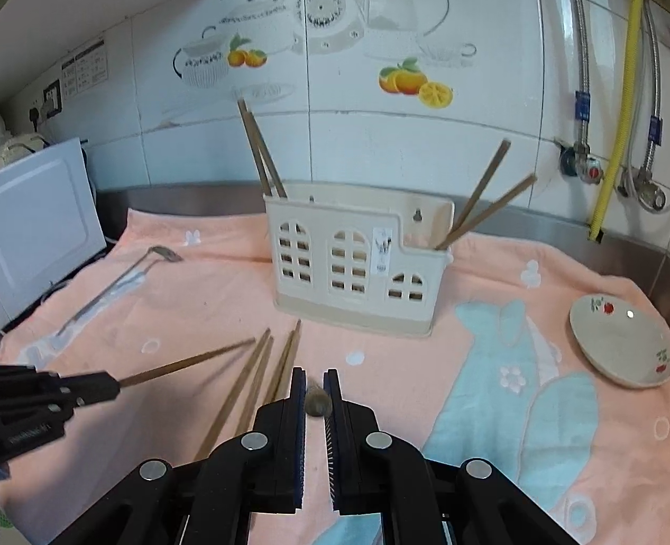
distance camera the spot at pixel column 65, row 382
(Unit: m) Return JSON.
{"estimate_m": 0.152}

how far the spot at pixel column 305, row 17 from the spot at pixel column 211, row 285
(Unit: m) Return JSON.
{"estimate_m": 0.412}

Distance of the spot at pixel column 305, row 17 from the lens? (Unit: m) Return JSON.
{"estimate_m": 0.352}

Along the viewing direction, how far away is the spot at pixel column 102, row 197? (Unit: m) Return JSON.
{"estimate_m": 0.561}

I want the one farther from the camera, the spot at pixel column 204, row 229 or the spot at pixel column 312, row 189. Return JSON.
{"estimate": "spot at pixel column 204, row 229"}

